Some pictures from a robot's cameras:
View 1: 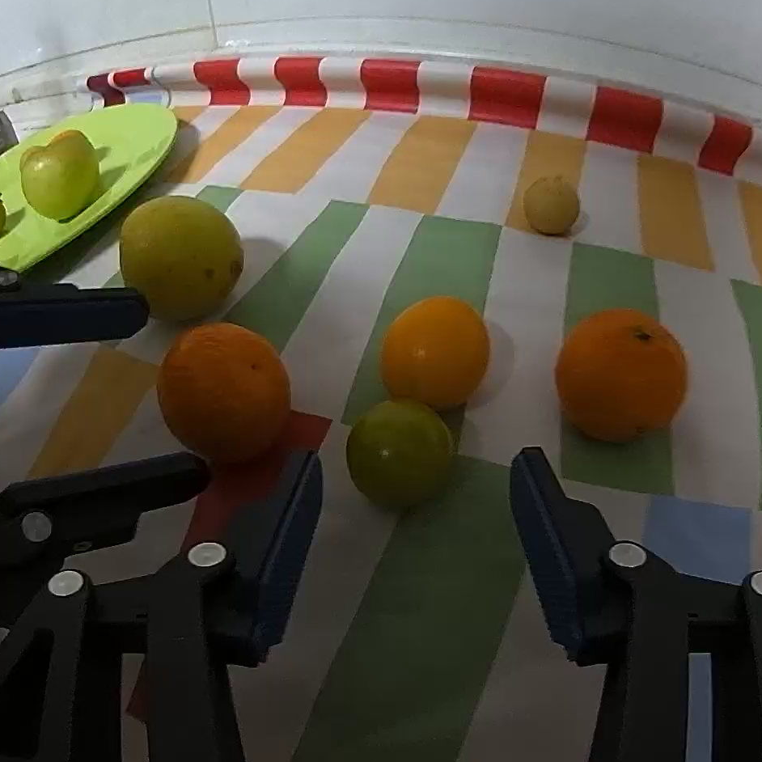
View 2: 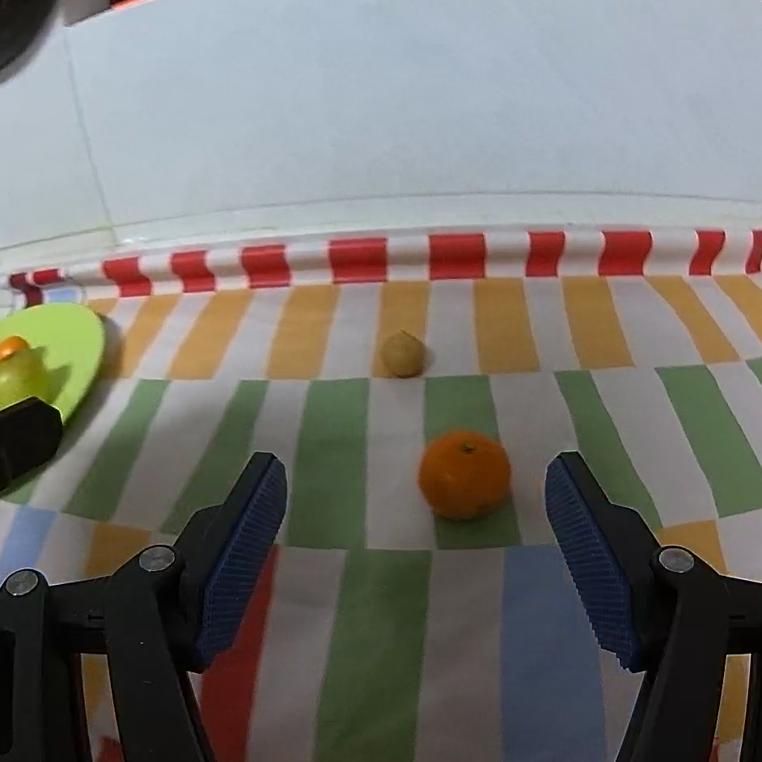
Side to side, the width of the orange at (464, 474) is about 4.3 centimeters.
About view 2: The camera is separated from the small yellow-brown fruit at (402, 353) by 29.5 centimeters.
